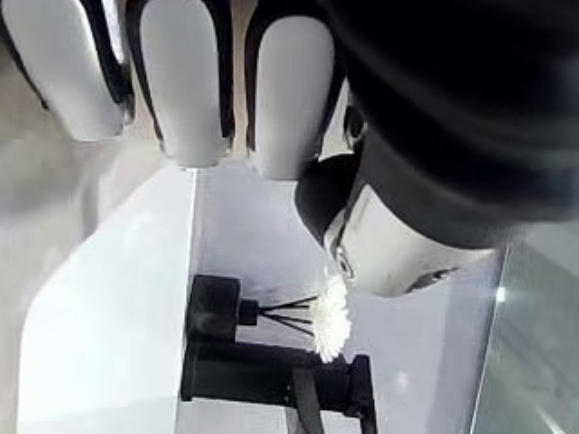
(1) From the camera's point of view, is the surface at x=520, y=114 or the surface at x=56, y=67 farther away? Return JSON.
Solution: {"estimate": "surface at x=56, y=67"}
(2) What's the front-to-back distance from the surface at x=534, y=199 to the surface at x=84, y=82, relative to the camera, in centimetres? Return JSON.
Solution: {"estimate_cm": 2.6}
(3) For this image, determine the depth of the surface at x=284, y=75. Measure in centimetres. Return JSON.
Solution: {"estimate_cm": 9.1}
